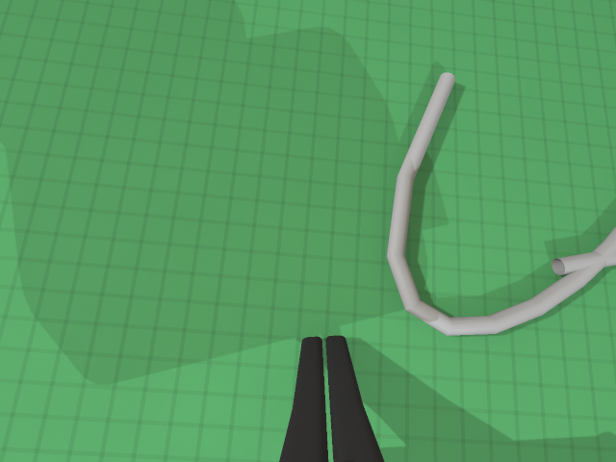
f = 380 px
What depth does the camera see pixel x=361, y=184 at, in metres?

I'd estimate 0.141 m.

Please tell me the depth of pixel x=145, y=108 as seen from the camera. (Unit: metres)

Its depth is about 0.140 m.

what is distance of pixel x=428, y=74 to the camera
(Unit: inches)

It's roughly 6.1 in from the lens.

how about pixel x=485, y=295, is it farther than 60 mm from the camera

Yes.

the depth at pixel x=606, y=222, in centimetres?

Pixel x=606, y=222 sits about 14.6 cm away.

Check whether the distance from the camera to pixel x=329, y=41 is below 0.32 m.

Yes.

